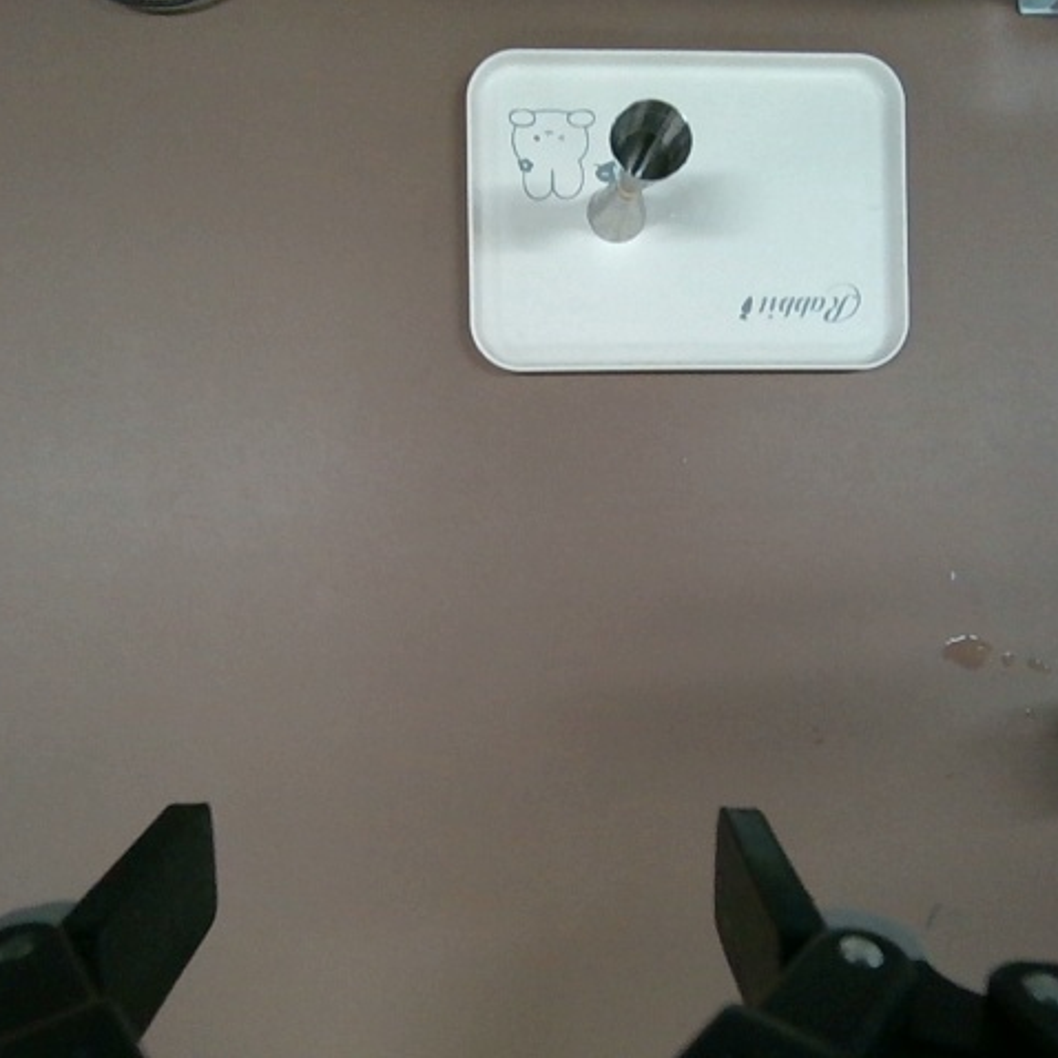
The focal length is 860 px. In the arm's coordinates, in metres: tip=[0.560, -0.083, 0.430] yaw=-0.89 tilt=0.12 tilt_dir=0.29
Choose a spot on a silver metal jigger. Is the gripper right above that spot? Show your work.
Silver metal jigger: at (651, 140)
Spot straight below the gripper: (476, 643)
Gap right in the image ≈ 0.105 m
Gap up in the image ≈ 0.293 m
Image right, in the arm's axes = (cos(yaw), sin(yaw)) = (cos(-0.89), sin(-0.89)) = (0.629, -0.777)
Image up, in the arm's axes = (-sin(yaw), cos(yaw)) = (0.777, 0.629)
Move = gap right × image right + gap up × image up = 0.105 × (0.629, -0.777) + 0.293 × (0.777, 0.629) = (0.294, 0.103) m
New position = tip + move = (0.560, -0.083) + (0.294, 0.103) = (0.854, 0.020) m
Length of the move = √(0.294² + 0.103²) = 0.312 m
Lined up (within 0.02 m)? 0.312 ≥ 0.02, so no
